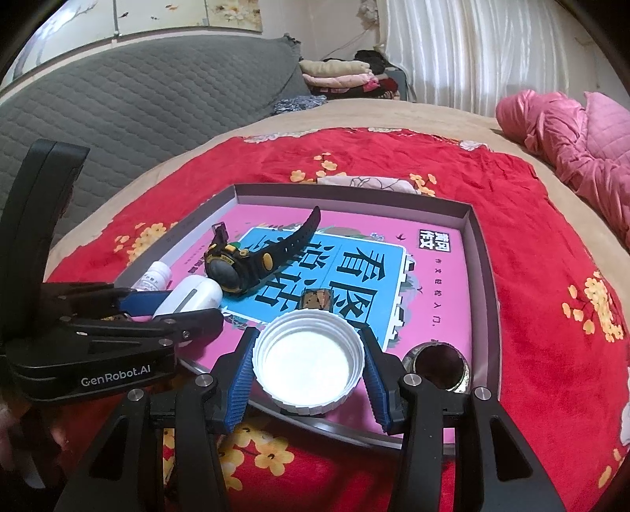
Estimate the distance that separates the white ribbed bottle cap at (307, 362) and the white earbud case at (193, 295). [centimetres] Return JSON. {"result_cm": 9.9}
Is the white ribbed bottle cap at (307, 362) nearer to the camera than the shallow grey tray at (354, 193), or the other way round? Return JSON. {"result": "white ribbed bottle cap"}
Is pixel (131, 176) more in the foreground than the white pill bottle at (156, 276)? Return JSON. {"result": false}
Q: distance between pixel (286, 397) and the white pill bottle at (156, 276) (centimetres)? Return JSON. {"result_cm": 17.1}
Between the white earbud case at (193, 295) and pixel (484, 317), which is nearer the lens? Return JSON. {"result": "pixel (484, 317)"}
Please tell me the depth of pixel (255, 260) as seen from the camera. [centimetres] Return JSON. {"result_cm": 17.7}
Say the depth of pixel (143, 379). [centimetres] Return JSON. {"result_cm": 7.9}
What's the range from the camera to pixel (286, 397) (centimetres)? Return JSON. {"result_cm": 9.4}
